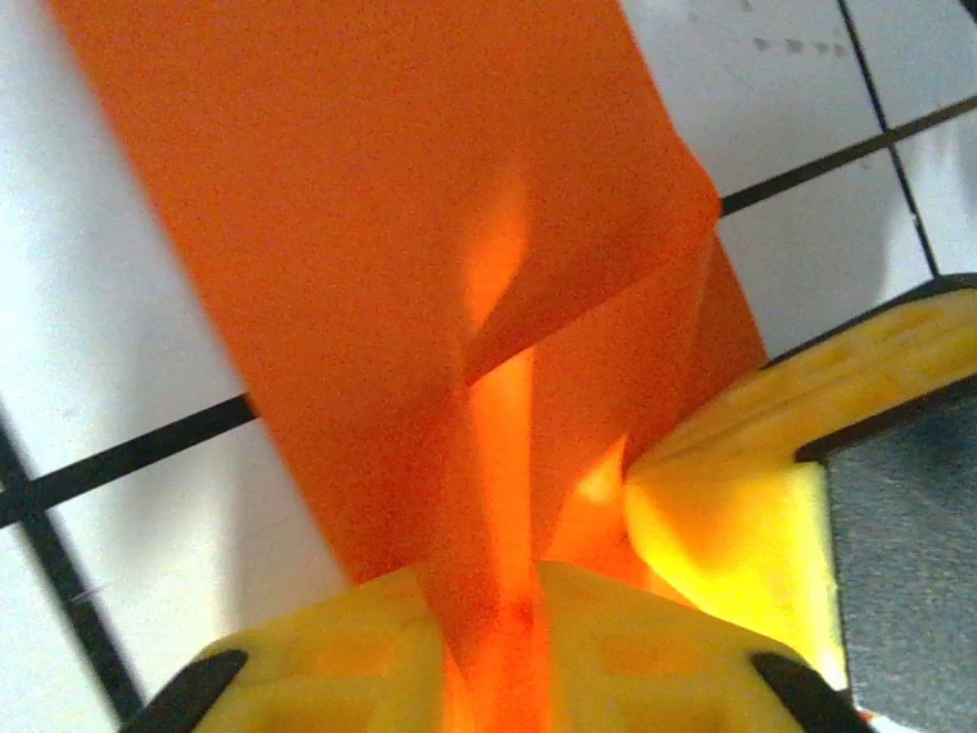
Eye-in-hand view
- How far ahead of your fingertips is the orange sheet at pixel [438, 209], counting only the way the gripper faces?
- 33mm.
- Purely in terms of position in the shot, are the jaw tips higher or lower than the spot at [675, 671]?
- Higher.
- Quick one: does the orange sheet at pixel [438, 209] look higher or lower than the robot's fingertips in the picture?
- Higher.
